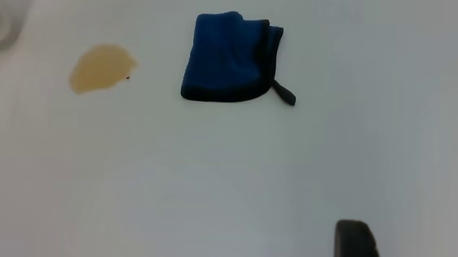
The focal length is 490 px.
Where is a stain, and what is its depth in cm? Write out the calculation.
Position in the image: (101, 67)
Edges: (70, 85), (128, 52)
Apparent size = sqrt((128 - 70)^2 + (85 - 52)^2) = 67 px
True size: about 7.9 cm
Distance from the camera = focal length * true size / apparent size = 490 * 7.9 / 67 = 57.8 cm
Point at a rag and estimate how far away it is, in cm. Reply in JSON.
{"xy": [231, 57], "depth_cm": 58.8}
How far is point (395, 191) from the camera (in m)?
0.501
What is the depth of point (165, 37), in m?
0.622
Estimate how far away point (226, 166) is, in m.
0.523
